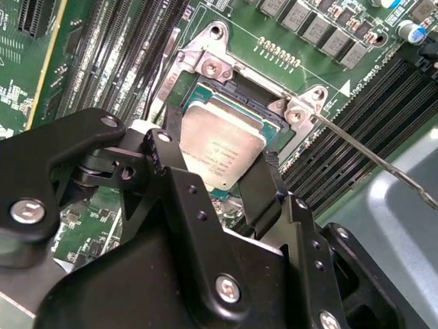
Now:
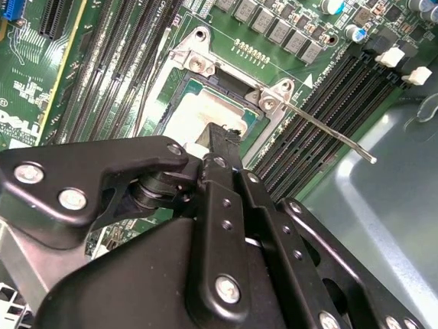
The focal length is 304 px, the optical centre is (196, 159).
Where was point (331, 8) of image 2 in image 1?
[385, 0]
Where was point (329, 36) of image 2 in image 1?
[376, 34]
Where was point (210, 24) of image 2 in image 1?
[229, 18]
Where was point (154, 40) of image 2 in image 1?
[160, 38]
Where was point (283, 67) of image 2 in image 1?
[316, 72]
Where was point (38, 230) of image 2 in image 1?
moved
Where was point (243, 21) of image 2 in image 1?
[271, 15]
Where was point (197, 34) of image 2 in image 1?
[212, 30]
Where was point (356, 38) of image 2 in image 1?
[413, 39]
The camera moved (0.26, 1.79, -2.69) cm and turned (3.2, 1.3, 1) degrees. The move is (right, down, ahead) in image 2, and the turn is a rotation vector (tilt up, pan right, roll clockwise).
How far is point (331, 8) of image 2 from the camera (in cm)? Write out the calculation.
Match in image 1: (385, 0)
Lens distortion: small
Without the rotation = (385, 0) rotated by (-3.2, -1.3, -1) degrees = (368, 20)
Disparity in x = 368 - 331 = 37 px
Pixels from centre = 368 - 196 = 172 px
Depth = (focal length · move right - pixels from centre · move ahead) / disparity = (304 · 0.26 - 172 · (-2.69)) / 37 = (79.04 - (-462.68)) / 37 = 541.72 / 37 = 14.6 cm
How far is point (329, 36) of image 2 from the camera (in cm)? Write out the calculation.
Match in image 1: (376, 34)
Lens distortion: small
Without the rotation = (376, 34) rotated by (-3.2, -1.3, -1) degrees = (361, 52)
Disparity in x = 361 - 329 = 32 px
Pixels from centre = 361 - 196 = 165 px
Depth = (focal length · move right - pixels from centre · move ahead) / disparity = (304 · 0.26 - 165 · (-2.69)) / 32 = (79.04 - (-443.85)) / 32 = 522.89 / 32 = 16.3 cm
